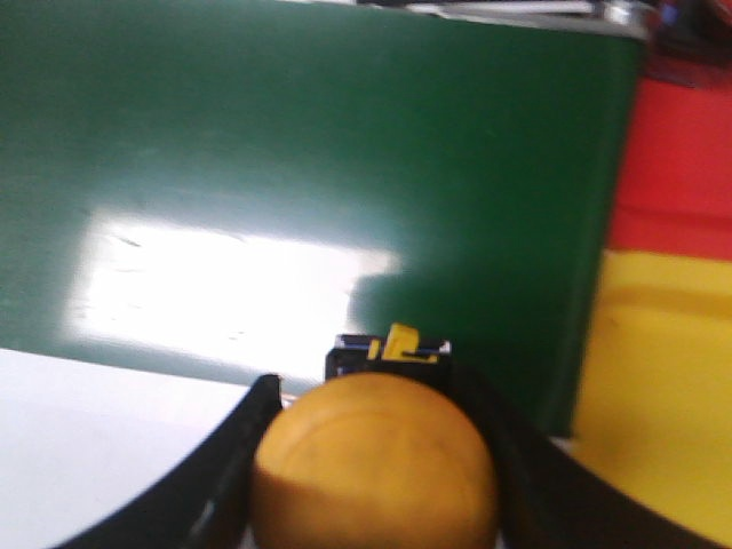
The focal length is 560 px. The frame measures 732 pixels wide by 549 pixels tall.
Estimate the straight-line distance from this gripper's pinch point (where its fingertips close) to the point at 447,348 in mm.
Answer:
21

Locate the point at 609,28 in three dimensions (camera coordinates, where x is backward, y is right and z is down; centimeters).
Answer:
(-20.9, 9.1, -8.6)

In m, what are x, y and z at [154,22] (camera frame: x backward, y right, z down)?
(-0.222, -0.081, -0.093)

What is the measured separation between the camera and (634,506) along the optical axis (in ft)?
0.22

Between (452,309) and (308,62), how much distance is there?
108 mm

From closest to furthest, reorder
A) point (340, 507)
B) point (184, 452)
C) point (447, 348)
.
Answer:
point (340, 507), point (447, 348), point (184, 452)

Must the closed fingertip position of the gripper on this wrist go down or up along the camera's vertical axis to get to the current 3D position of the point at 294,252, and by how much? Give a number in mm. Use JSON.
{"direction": "up", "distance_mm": 35}

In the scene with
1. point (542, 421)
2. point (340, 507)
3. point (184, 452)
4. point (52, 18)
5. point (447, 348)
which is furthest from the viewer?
point (184, 452)

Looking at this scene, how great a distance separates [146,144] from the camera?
219mm

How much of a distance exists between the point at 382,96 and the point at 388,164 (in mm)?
26

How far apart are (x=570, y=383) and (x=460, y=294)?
0.05 m

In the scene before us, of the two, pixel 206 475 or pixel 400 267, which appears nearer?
pixel 206 475

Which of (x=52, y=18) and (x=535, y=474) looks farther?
(x=52, y=18)

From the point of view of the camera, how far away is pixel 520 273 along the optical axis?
20.4cm

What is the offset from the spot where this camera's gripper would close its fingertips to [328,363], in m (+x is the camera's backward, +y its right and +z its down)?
(-0.002, -0.010, -0.010)

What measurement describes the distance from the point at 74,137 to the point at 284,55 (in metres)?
0.09

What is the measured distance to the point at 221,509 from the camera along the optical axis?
2.73 inches

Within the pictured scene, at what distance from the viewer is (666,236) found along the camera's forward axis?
25.0cm

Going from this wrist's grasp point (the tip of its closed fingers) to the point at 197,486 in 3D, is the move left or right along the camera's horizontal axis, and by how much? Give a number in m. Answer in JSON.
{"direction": "left", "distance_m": 0.025}

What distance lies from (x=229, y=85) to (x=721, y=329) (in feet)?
0.78

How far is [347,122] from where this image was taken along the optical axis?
21.3cm

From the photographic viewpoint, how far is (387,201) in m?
0.21

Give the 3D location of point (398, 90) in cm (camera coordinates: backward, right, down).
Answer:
(-21.2, 1.4, -6.4)

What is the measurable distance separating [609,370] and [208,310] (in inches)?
7.20

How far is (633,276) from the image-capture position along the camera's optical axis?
0.24 metres

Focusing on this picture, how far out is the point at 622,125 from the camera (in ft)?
0.67
